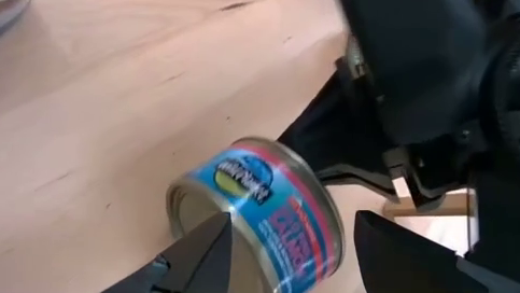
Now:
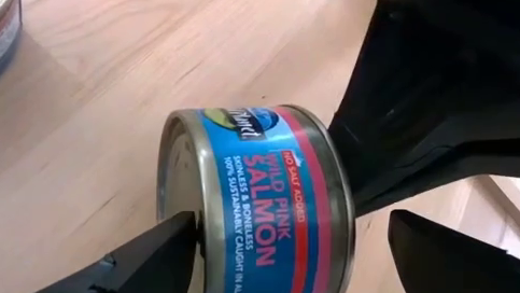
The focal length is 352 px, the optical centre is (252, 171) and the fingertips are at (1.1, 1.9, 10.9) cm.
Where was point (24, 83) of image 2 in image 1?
[19, 49]
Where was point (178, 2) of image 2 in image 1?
[174, 17]
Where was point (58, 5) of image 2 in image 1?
out of view
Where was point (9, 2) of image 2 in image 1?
out of view
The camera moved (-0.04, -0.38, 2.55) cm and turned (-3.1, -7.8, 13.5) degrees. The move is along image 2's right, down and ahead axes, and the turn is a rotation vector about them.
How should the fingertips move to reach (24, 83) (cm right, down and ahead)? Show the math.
Match in image 1: (19, 49)
Lens distortion: small
Corrected for the turn = (19, 49) rotated by (3.1, 7.8, -13.5) degrees = (57, 87)
Disparity in x = 57 - 24 = 33 px
Pixels from centre = 57 - 252 = -195 px
Depth = (focal length × move right - pixels from centre × move ahead) / disparity = (352 × (-0.04) - (-195) × 2.55) / 33 = (-14.08 - (-497.25)) / 33 = 483.17 / 33 = 14.6 cm
Right of the camera ≈ -9.6 cm
Down from the camera ≈ -3.7 cm
Offset = (right, down, depth) - fingertips = (-9.6, -3.7, 14.6) - (1.1, 1.9, 10.9) = (-10.7, -5.6, 3.7) cm
Between the fingers? no
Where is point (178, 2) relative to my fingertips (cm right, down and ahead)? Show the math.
Match in image 1: (174, 17)
Lens distortion: small
Corrected for the turn = (174, 17) rotated by (3.1, 7.8, -13.5) degrees = (186, 16)
Disparity in y = 16 - 2 = 14 px
Pixels from centre = 16 - 171 = -155 px
Depth = (focal length × move down - pixels from centre × move ahead) / disparity = (352 × (-0.38) - (-155) × 2.55) / 14 = (-133.76 - (-395.25)) / 14 = 261.49 / 14 = 18.7 cm
Right of the camera = (x - centre x) × depth / focal length = (178 - 252) × 18.7 / 352 = -3.9 cm
Down from the camera = (y - centre y) × depth / focal length = (2 - 171) × 18.7 / 352 = -9.0 cm
Offset = (right, down, depth) - fingertips = (-3.9, -9.0, 18.7) - (1.1, 1.9, 10.9) = (-5.0, -10.9, 7.8) cm
Between the fingers? no
